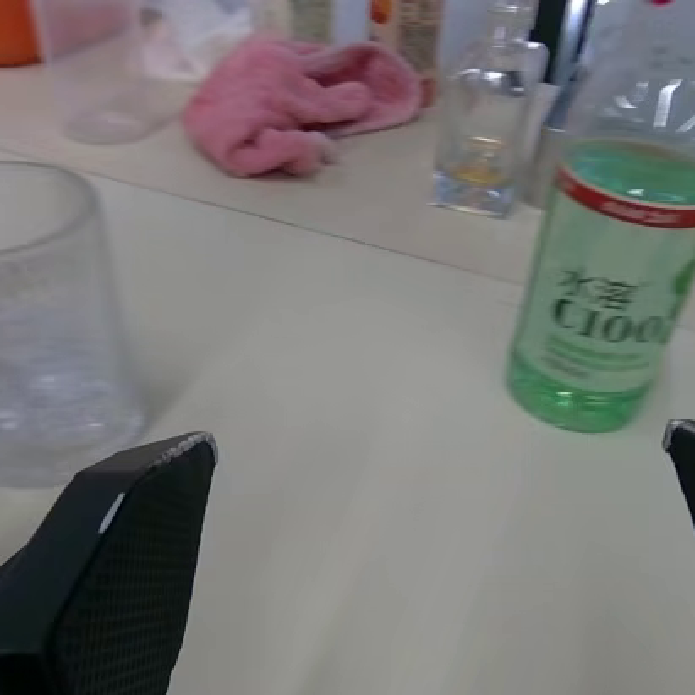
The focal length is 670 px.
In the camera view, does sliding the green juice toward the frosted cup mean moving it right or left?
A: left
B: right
A
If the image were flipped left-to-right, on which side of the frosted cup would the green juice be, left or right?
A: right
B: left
B
